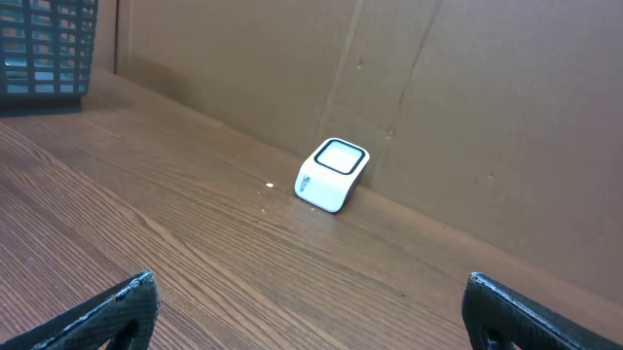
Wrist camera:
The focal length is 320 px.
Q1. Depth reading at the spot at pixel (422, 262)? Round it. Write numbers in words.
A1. forty-six centimetres

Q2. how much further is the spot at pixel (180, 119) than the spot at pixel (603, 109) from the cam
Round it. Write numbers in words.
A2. twenty-eight centimetres

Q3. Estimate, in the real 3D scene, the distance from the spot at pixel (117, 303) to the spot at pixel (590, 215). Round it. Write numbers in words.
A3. sixty-five centimetres

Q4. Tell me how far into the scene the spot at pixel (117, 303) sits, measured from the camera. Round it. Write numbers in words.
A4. eight centimetres

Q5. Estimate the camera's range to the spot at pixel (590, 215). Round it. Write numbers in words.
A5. fifty centimetres

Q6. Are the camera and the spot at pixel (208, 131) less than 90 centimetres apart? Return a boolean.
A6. true

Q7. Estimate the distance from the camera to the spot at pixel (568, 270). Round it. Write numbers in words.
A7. fifty-three centimetres

